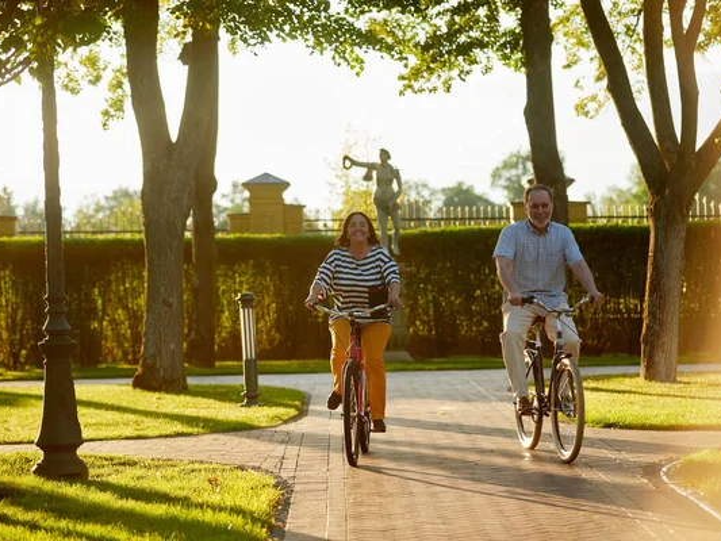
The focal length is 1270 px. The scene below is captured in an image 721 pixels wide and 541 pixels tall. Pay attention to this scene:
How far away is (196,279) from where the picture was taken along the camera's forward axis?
24.1 metres

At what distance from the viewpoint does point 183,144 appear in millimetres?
16996

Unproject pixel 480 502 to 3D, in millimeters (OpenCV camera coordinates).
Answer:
(734, 1415, 7747)

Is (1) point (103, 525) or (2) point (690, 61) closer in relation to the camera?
(1) point (103, 525)

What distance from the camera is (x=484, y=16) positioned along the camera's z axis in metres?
20.3

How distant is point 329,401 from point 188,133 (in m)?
7.95

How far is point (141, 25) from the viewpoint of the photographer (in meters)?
15.7

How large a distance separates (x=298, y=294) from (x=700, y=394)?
484 inches

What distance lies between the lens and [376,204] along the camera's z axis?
23264 mm

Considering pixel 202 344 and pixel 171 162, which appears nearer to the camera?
pixel 171 162

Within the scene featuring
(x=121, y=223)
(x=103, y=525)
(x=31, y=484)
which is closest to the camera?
(x=103, y=525)

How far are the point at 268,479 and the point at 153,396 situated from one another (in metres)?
7.83

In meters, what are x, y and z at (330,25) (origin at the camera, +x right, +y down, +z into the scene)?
(-0.38, -3.16, 16.35)

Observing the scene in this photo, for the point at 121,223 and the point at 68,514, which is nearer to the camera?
the point at 68,514

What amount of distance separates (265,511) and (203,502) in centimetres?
54

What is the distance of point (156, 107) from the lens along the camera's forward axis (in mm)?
16919

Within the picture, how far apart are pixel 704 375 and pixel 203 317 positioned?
32.1ft

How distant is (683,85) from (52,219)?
393 inches

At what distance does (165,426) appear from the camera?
1275 centimetres

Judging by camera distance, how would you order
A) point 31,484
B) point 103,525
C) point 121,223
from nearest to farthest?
point 103,525
point 31,484
point 121,223

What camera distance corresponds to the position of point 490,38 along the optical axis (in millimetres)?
20350

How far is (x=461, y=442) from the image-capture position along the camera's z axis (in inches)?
423

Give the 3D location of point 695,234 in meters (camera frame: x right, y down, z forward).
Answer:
(6.60, -0.71, 24.97)
